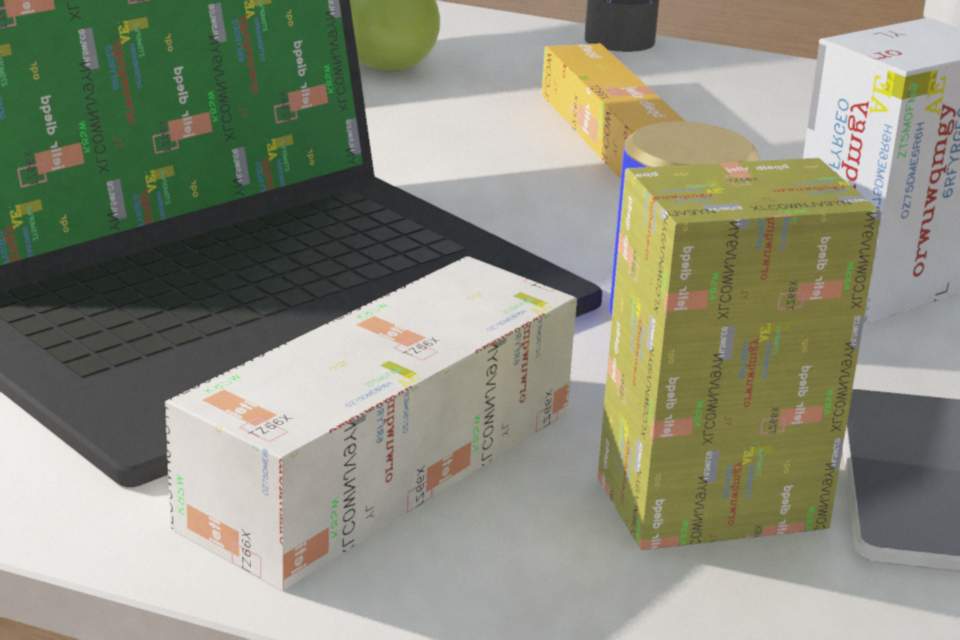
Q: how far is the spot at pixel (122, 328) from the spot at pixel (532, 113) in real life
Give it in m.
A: approx. 0.46 metres
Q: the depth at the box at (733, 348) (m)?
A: approx. 0.76 metres
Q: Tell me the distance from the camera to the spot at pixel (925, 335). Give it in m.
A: approx. 1.00 metres
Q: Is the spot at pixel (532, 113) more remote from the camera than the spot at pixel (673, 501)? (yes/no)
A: yes
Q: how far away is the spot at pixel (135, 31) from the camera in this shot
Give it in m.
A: approx. 1.02 metres
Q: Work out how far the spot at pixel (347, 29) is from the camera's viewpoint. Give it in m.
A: approx. 1.12 metres
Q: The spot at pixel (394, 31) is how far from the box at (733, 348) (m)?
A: approx. 0.64 metres
